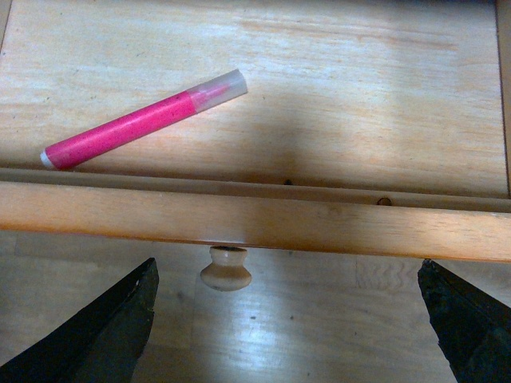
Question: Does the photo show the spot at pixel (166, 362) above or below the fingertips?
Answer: below

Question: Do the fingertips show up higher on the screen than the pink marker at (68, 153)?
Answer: no

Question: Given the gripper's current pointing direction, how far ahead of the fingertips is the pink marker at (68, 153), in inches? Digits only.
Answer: 4.3

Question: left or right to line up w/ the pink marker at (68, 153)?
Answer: left

